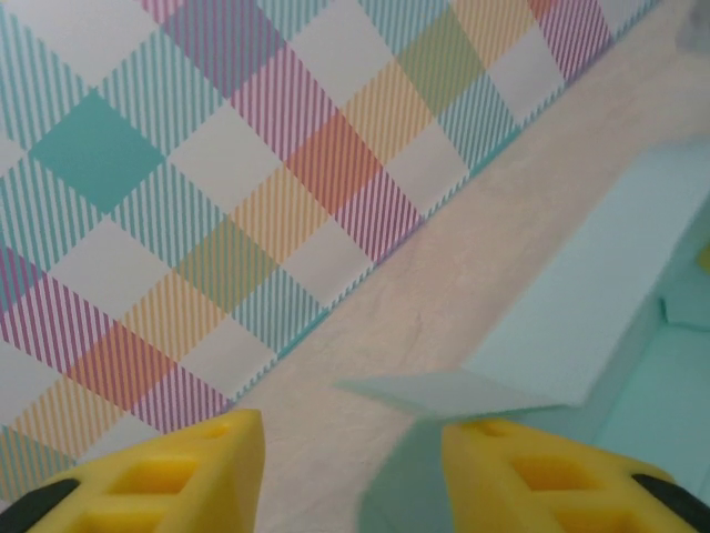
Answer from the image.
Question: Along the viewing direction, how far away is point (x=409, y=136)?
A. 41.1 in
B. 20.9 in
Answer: B.

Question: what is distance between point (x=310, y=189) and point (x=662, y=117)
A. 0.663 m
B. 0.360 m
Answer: B.

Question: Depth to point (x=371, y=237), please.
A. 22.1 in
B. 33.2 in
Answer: A.

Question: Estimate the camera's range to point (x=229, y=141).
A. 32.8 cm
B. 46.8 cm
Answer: B.

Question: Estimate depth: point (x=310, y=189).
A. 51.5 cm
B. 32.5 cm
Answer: A.

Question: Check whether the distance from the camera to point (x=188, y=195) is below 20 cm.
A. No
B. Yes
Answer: A.

